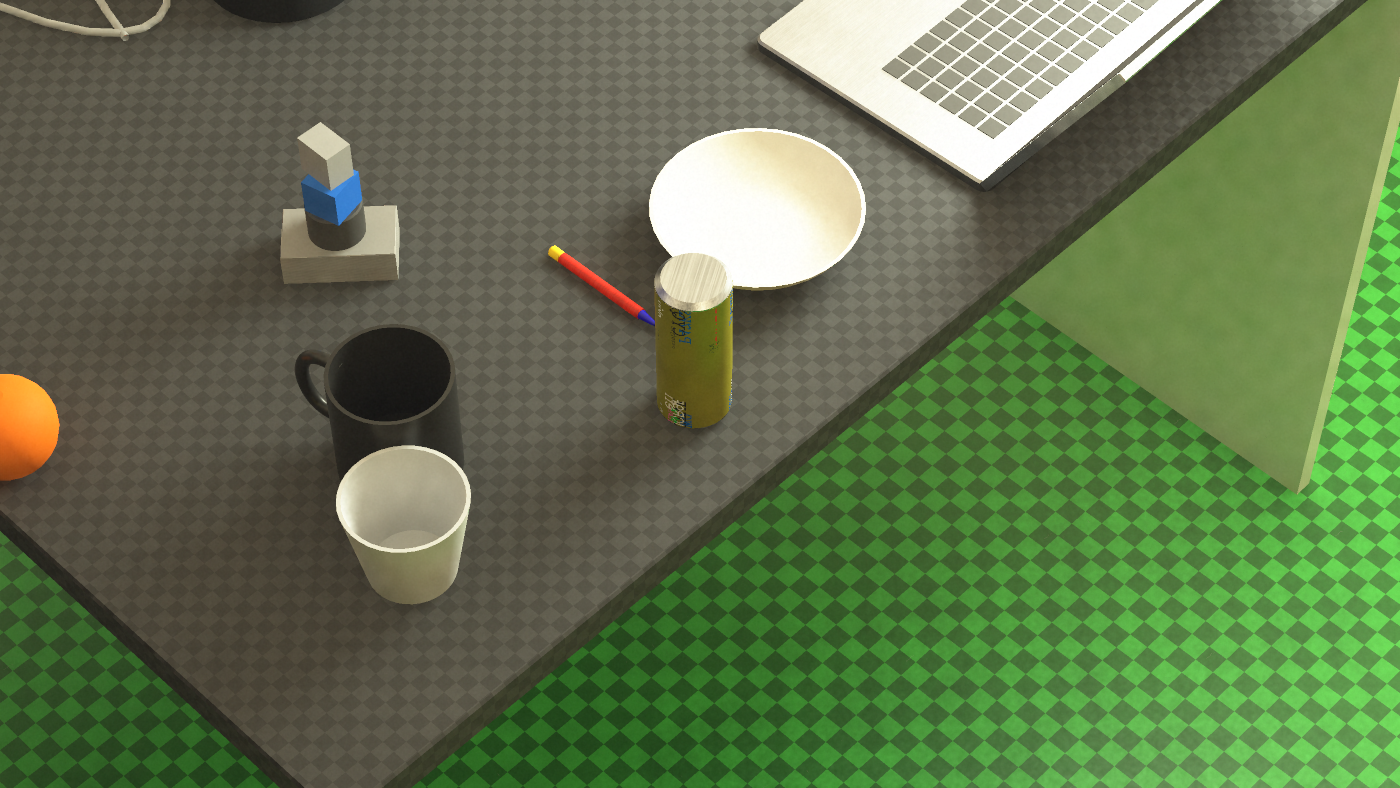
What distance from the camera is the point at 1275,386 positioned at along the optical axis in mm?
2934

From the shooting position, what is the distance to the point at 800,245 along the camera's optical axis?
2.226 metres

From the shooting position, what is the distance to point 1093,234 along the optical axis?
300.8cm

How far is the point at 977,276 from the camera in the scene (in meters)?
2.211

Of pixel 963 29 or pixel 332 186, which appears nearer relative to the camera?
pixel 332 186

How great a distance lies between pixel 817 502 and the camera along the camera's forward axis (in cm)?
300.6

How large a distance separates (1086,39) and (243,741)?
0.870 metres

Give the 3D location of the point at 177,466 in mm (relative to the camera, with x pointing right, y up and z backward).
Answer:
(-364, -50, -2102)

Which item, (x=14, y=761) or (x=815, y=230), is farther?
(x=14, y=761)

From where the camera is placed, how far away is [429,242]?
7.331 feet

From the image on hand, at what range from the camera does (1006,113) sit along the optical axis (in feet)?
7.543

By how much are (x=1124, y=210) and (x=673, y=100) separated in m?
0.760

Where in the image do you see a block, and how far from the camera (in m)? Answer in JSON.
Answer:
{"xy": [325, 156], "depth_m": 2.123}

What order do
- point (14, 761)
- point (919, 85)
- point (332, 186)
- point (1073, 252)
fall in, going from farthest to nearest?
point (1073, 252), point (14, 761), point (919, 85), point (332, 186)

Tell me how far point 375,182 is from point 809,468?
871 millimetres

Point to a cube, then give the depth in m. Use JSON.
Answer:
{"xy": [332, 200], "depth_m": 2.145}

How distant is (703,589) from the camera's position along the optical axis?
2939 millimetres

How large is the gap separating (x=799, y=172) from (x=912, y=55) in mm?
155

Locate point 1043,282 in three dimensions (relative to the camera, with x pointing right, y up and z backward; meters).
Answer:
(0.355, 0.115, -3.119)
